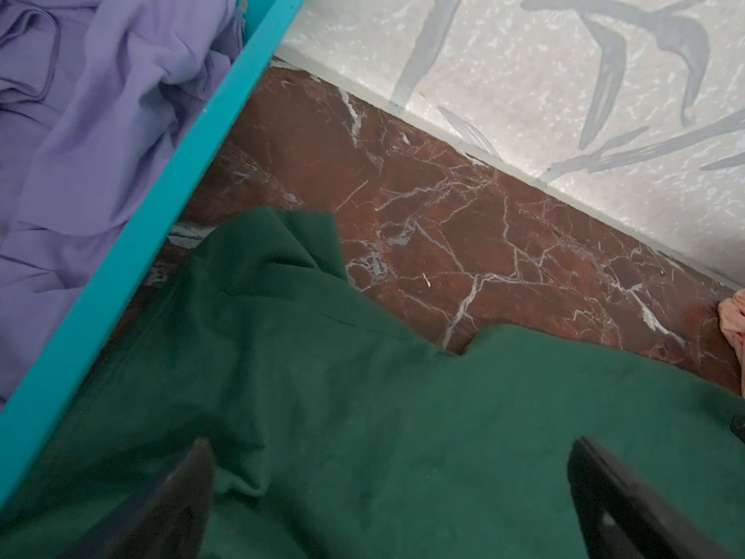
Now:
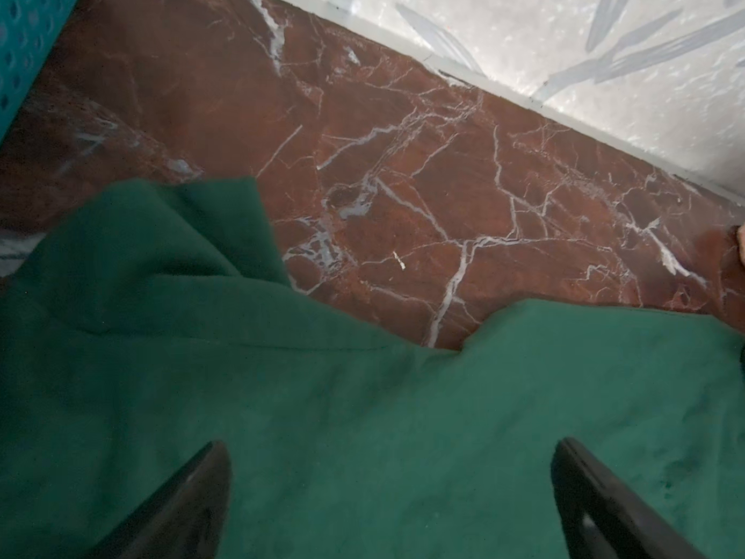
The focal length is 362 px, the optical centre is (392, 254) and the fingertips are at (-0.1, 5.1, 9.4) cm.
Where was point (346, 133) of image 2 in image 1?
[397, 189]
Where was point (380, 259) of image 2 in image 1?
[413, 276]
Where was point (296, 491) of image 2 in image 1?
[339, 419]
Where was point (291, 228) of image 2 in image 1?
[355, 246]
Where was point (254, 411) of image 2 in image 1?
[320, 359]
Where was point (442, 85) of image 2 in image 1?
[467, 163]
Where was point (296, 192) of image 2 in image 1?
[360, 223]
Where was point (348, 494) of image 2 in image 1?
[372, 430]
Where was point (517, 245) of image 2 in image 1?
[517, 284]
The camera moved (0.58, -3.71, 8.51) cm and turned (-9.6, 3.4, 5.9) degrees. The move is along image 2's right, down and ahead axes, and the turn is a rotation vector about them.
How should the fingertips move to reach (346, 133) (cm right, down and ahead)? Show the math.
Match in image 1: (397, 189)
Lens distortion: small
With the camera's turn undone = (397, 189) rotated by (9.6, -3.4, -5.9) degrees = (365, 125)
Shift in x = 365 - 346 = 19 px
Pixels from centre = 365 - 392 = -27 px
Depth = (focal length * move right - pixels from centre * move ahead) / shift = (362 * 0.58 - (-27) * 8.51) / 19 = (209.96 - (-229.77)) / 19 = 439.73 / 19 = 23.1 cm
Right of the camera ≈ -2.9 cm
Down from the camera ≈ -7.3 cm
Offset = (right, down, depth) - fingertips = (-2.9, -7.3, 23.1) - (-0.1, 5.1, 9.4) = (-2.8, -12.4, 13.7) cm
Between the fingers? no
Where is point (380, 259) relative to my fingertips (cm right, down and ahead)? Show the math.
Match in image 1: (413, 276)
Lens distortion: small
With the camera's turn undone = (413, 276) rotated by (9.6, -3.4, -5.9) degrees = (391, 214)
Shift in y = 214 - 259 = -45 px
Pixels from centre = 214 - 254 = -40 px
Depth = (focal length * move down - pixels from centre * move ahead) / shift = (362 * (-3.71) - (-40) * 8.51) / (-45) = (-1343.02 - (-340.4)) / (-45) = -1002.62 / (-45) = 22.3 cm
Right of the camera = (x - centre x) * depth / focal length = (380 - 392) * 22.3 / 362 = -0.7 cm
Down from the camera = (y - centre y) * depth / focal length = (259 - 254) * 22.3 / 362 = 0.3 cm
Offset = (right, down, depth) - fingertips = (-0.7, 0.3, 22.3) - (-0.1, 5.1, 9.4) = (-0.6, -4.8, 12.9) cm
Between the fingers? no
